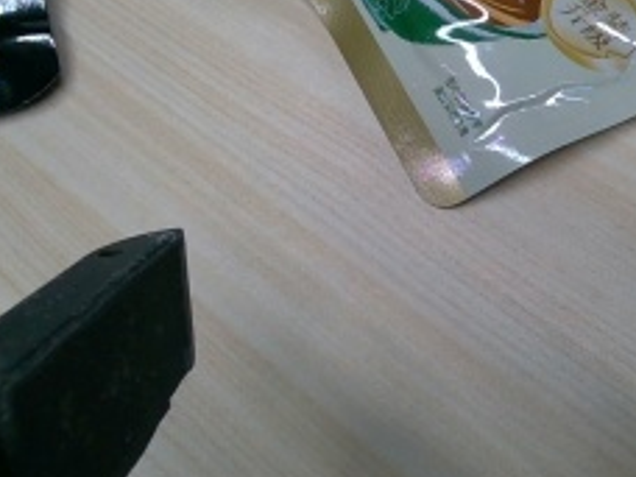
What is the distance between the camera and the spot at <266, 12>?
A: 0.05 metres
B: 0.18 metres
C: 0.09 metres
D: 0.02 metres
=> B: 0.18 metres
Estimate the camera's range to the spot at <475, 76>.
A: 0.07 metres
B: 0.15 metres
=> B: 0.15 metres
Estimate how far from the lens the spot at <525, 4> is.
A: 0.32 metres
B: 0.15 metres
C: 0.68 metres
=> B: 0.15 metres
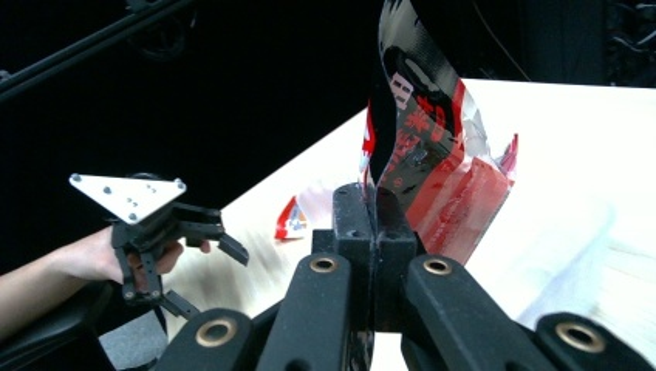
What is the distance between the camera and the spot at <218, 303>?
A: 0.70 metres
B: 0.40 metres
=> B: 0.40 metres
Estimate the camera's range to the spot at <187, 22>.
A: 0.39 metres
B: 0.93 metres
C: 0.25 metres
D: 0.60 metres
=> B: 0.93 metres
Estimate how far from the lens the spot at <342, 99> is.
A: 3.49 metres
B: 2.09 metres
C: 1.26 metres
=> C: 1.26 metres
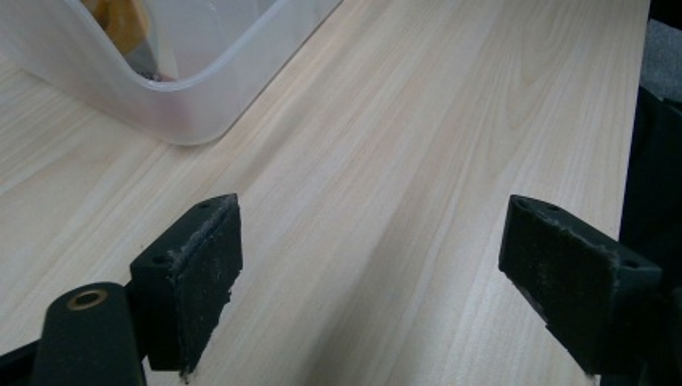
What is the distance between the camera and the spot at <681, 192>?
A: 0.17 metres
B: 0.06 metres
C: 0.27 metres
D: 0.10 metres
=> C: 0.27 metres
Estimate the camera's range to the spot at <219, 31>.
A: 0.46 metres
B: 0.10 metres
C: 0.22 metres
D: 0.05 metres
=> C: 0.22 metres
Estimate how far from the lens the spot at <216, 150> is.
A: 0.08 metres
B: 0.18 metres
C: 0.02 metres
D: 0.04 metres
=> B: 0.18 metres
